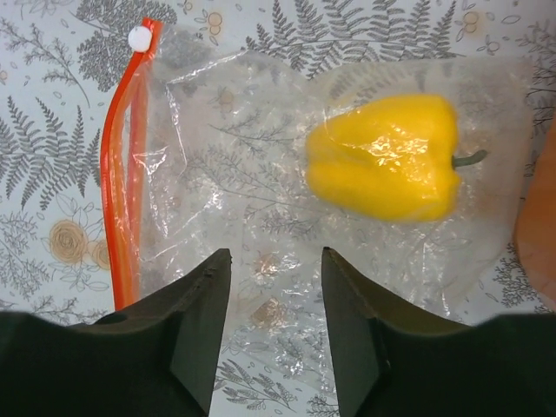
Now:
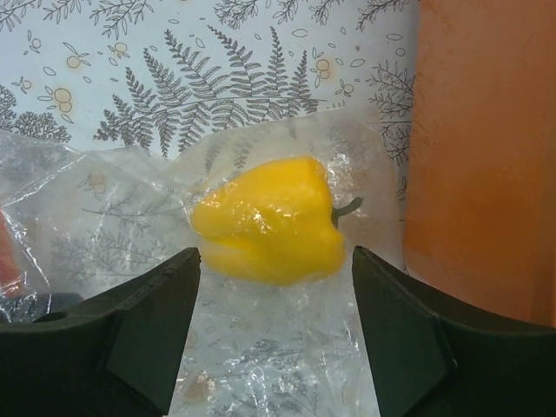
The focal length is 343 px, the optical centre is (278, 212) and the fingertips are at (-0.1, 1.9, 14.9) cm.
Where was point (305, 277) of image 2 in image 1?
[409, 216]
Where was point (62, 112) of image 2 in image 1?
[211, 34]
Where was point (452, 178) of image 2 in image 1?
out of view
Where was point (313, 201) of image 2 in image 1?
[434, 140]
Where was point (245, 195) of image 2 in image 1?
[368, 122]
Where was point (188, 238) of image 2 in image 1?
[293, 168]
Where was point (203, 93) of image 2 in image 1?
[340, 32]
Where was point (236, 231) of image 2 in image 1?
[346, 158]
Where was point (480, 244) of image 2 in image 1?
out of view
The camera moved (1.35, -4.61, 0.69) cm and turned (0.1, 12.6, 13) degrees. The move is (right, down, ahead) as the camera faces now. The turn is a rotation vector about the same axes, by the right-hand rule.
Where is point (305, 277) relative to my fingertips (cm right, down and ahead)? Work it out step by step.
In image 1: (409, 216)
Lens distortion: small
Corrected for the turn = (409, 216) rotated by (-0.1, -12.6, -13) degrees = (326, 197)
Shift in y = 197 − 277 = -80 px
Pixels from centre = 197 − 212 = -15 px
Depth = (focal length × move down − pixels from centre × move ahead) / shift = (343 × (-4.61) − (-15) × 0.69) / (-80) = (-1581.23 − (-10.35)) / (-80) = -1570.88 / (-80) = 19.6 cm
Right of the camera = (x − centre x) × depth / focal length = (305 − 278) × 19.6 / 343 = 1.5 cm
Down from the camera = (y − centre y) × depth / focal length = (277 − 212) × 19.6 / 343 = 3.7 cm
From the fingertips = (right, down, depth) − fingertips = (1.5, 3.7, 19.6) − (-0.1, 1.9, 14.9) = (1.6, 1.8, 4.7) cm
Between the fingers? no
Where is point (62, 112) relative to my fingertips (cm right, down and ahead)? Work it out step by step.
In image 1: (211, 34)
Lens distortion: small
Corrected for the turn = (211, 34) rotated by (-0.1, -12.6, -13) degrees = (85, 50)
Shift in y = 50 − 112 = -62 px
Pixels from centre = 50 − 212 = -162 px
Depth = (focal length × move down − pixels from centre × move ahead) / shift = (343 × (-4.61) − (-162) × 0.69) / (-62) = (-1581.23 − (-111.78)) / (-62) = -1469.45 / (-62) = 23.7 cm
Right of the camera ≈ -15.2 cm
Down from the camera ≈ -7.0 cm
From the fingertips = (right, down, depth) − fingertips = (-15.2, -7.0, 23.7) − (-0.1, 1.9, 14.9) = (-15.1, -8.9, 8.8) cm
Between the fingers? no
